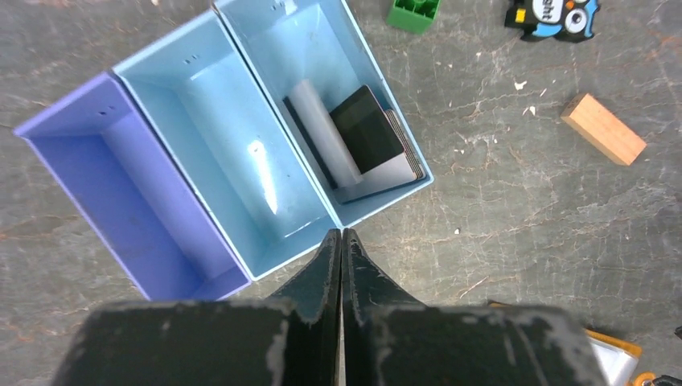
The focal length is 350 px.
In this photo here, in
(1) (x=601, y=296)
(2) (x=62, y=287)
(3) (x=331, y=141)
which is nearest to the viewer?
(3) (x=331, y=141)

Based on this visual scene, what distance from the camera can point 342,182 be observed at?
284mm

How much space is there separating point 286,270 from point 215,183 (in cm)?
10.6

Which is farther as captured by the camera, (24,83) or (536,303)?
(536,303)

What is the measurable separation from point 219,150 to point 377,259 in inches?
6.75

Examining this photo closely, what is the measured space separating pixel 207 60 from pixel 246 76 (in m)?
0.03

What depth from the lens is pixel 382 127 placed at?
0.25 meters

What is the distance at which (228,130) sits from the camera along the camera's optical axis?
296 mm

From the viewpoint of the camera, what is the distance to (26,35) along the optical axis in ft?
0.92

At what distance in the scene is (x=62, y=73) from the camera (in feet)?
0.94

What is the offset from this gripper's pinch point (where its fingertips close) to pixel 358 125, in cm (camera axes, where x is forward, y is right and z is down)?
(11.5, 1.1, -7.1)

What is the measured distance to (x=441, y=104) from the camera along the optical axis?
304 millimetres

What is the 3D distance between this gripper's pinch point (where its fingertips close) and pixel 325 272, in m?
0.05

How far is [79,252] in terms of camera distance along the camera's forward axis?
31.3 cm

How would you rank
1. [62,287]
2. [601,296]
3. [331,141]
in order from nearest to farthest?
[331,141], [62,287], [601,296]

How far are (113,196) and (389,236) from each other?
229 mm

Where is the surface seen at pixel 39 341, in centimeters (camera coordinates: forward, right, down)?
(32.5, -28.9, 13.9)

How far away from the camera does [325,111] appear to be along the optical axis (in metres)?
0.27

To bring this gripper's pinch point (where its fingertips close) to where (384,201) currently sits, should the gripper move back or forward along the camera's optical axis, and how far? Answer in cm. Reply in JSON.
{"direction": "forward", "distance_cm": 10.2}

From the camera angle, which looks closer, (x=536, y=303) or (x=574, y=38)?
(x=574, y=38)

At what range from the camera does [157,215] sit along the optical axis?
304 millimetres

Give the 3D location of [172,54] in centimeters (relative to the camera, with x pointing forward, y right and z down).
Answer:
(23.3, -11.7, -9.4)

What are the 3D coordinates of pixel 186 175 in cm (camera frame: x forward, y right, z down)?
(23.2, -10.7, -1.2)

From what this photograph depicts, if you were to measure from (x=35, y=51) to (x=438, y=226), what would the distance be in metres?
0.37

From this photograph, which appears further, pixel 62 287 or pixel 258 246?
pixel 62 287

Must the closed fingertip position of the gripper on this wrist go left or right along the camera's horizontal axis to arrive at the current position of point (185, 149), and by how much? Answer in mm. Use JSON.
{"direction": "left", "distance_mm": 114}

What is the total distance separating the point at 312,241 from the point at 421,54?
0.18 m
